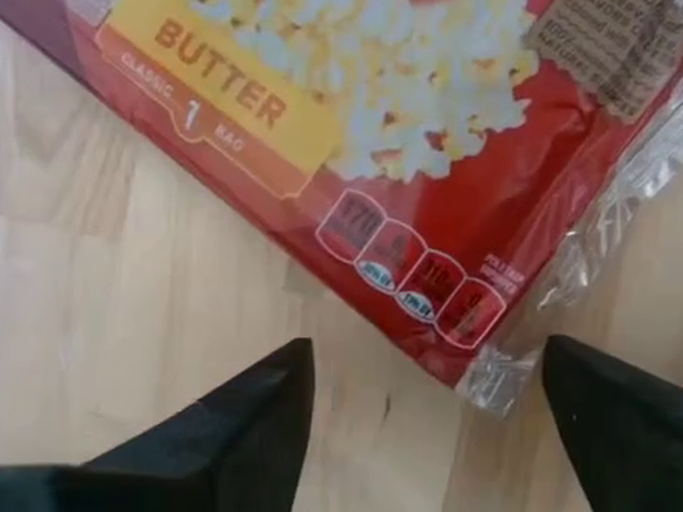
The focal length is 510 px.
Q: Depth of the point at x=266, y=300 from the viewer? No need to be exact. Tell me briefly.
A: About 12 cm from the camera.
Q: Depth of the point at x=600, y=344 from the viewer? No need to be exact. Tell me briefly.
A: About 10 cm from the camera.
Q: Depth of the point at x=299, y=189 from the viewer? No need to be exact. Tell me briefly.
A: About 11 cm from the camera.
